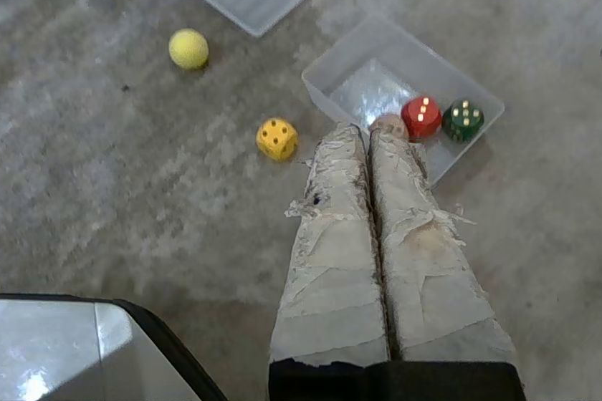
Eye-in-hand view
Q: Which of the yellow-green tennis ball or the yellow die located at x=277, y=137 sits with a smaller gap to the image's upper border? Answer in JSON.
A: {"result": "the yellow-green tennis ball"}
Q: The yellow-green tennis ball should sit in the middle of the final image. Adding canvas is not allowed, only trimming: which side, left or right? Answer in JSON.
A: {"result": "right"}
